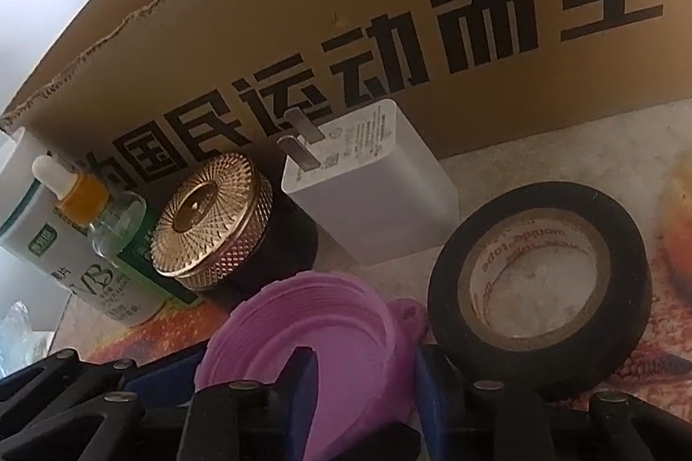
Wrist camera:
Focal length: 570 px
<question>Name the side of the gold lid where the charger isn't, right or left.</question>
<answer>Left.</answer>
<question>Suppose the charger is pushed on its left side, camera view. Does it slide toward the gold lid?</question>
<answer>No.</answer>
